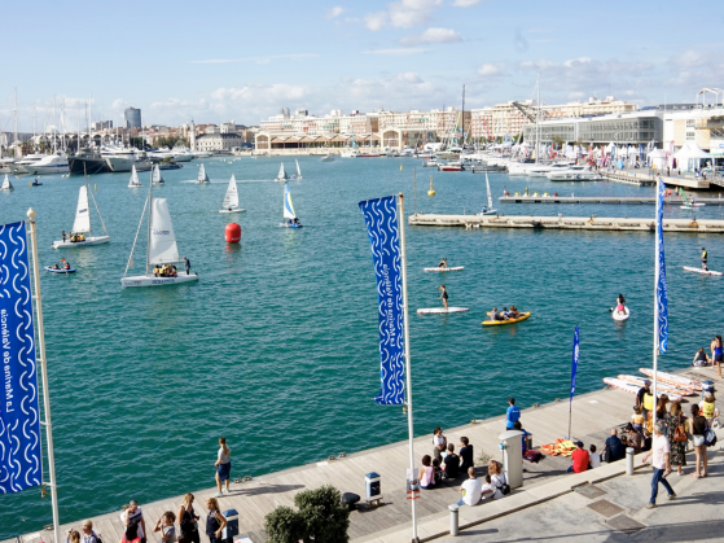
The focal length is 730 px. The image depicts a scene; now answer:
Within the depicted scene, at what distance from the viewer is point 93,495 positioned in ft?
68.1

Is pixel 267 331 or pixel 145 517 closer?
pixel 145 517

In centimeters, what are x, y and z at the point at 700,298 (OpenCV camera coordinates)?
(1938, 156, 4237)

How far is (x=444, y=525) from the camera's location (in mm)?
14897

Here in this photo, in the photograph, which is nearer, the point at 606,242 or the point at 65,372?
the point at 65,372

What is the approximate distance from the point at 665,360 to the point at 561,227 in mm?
42456

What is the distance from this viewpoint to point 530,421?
22171 millimetres

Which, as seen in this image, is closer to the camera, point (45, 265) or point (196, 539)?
point (196, 539)

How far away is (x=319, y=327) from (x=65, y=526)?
21726 mm

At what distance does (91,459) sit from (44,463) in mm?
1373

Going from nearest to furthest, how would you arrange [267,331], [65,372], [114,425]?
1. [114,425]
2. [65,372]
3. [267,331]

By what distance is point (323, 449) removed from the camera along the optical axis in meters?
23.5

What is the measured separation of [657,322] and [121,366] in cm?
2291

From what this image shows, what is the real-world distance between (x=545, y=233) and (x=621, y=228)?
6.88 meters

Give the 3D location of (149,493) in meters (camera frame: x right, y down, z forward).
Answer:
(-6.08, 6.34, 20.82)

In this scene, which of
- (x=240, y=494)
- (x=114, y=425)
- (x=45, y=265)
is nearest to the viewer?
(x=240, y=494)

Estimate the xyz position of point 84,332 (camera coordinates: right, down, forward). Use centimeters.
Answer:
(-1464, 322, 3836)

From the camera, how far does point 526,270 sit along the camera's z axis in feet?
173

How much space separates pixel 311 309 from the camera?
4282 cm

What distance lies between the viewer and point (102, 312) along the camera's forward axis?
140 ft

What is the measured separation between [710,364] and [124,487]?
21227mm

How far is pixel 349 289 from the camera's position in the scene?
4799 cm

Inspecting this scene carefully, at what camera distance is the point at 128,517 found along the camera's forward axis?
1489 centimetres
